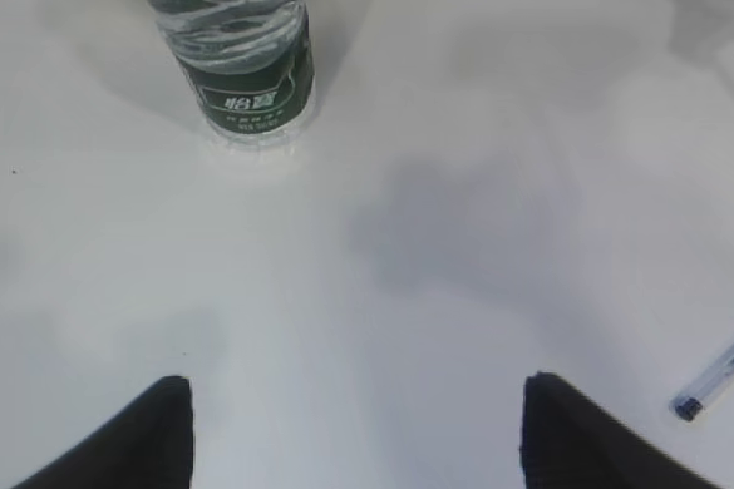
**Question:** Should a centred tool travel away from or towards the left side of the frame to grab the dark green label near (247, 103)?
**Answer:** Towards.

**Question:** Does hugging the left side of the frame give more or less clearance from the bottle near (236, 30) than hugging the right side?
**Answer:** Less.

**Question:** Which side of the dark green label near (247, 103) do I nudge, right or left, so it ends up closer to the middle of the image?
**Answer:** Left.

